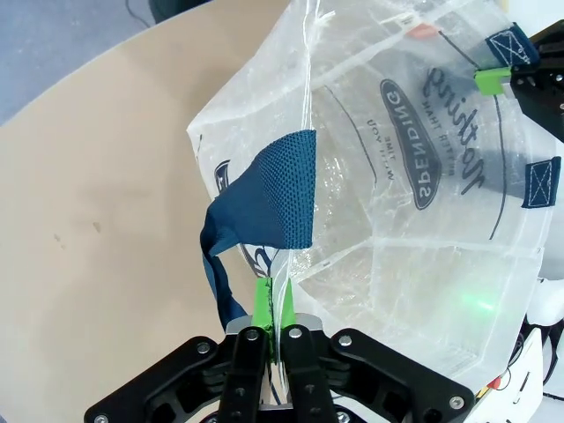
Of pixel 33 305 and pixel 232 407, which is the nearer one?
pixel 232 407

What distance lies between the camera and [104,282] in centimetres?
33.8

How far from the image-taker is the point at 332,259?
0.419 m

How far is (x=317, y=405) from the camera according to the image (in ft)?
0.237

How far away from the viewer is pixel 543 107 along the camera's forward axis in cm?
14.1

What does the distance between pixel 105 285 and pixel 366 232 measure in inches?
13.68

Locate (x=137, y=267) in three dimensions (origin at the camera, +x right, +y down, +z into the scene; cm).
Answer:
(-17.1, 6.1, 35.2)

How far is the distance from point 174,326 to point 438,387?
353mm

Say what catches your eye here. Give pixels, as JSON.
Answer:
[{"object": "sewn navy strap handles", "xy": [272, 195]}]

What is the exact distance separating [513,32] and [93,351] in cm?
53.3

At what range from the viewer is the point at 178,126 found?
1.174 feet

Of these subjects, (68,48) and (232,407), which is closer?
(232,407)

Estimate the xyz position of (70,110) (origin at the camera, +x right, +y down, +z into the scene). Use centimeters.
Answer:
(-25.4, -12.7, 31.2)

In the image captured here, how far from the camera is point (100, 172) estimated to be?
0.331m

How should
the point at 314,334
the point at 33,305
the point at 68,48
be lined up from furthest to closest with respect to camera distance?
the point at 68,48, the point at 33,305, the point at 314,334

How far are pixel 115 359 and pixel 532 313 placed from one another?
82.1 centimetres

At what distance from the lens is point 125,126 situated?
0.337 metres

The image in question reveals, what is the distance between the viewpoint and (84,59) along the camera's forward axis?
1060 mm
